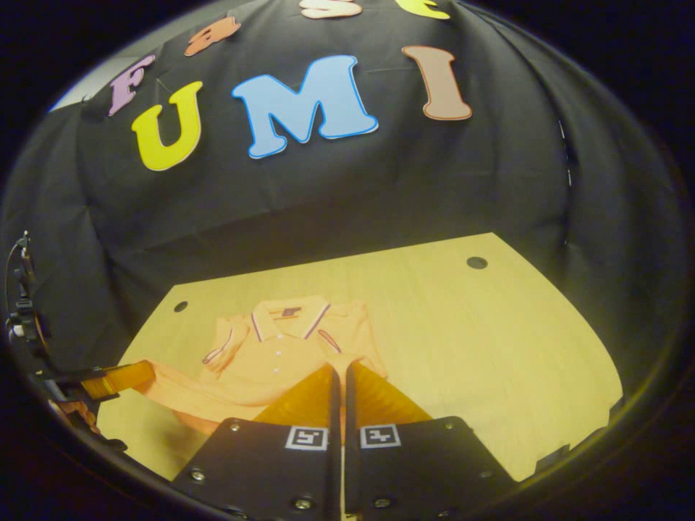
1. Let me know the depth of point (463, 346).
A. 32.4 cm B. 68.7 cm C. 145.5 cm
A
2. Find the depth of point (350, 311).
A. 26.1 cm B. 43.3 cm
B
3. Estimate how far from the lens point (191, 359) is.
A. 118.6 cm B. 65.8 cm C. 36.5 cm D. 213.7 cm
C
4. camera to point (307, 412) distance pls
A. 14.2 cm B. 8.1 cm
B
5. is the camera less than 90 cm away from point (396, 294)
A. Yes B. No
A
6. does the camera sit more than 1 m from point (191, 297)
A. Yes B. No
B
